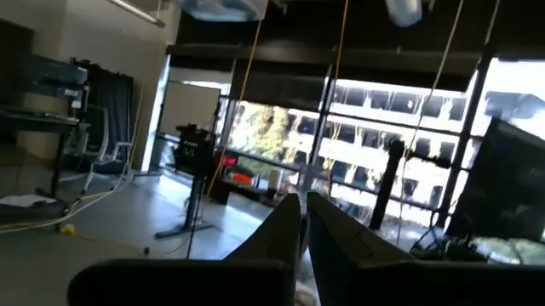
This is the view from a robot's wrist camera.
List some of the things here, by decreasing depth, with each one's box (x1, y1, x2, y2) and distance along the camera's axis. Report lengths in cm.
- black window shade: [169, 55, 233, 72]; 412.2 cm
- white whiteboard: [159, 82, 221, 136]; 407.0 cm
- gray office chair: [60, 105, 132, 194]; 387.1 cm
- black curtain: [75, 61, 134, 174]; 378.8 cm
- black window shade: [230, 61, 326, 111]; 351.2 cm
- black window shade: [339, 54, 478, 92]; 287.9 cm
- orange object: [232, 173, 252, 185]; 287.1 cm
- black desk: [210, 177, 266, 205]; 277.0 cm
- black monitor stand: [155, 125, 214, 239]; 269.8 cm
- black computer monitor: [18, 54, 88, 101]; 255.2 cm
- yellow plug: [59, 224, 76, 235]; 243.3 cm
- black computer monitor: [446, 118, 545, 241]; 91.7 cm

